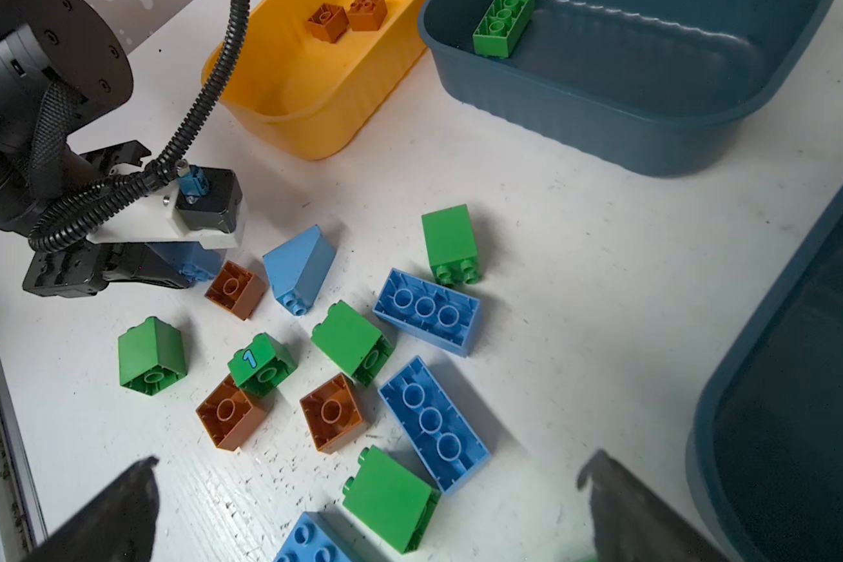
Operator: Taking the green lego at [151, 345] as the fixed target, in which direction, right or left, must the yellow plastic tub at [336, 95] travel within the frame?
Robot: left
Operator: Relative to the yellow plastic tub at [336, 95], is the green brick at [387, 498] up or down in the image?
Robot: down
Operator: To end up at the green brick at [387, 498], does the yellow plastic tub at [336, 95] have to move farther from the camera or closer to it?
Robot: closer
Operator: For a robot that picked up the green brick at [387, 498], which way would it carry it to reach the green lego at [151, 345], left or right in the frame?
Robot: left
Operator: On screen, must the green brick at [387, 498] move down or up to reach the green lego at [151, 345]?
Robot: up
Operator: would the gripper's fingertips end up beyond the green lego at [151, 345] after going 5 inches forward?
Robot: no
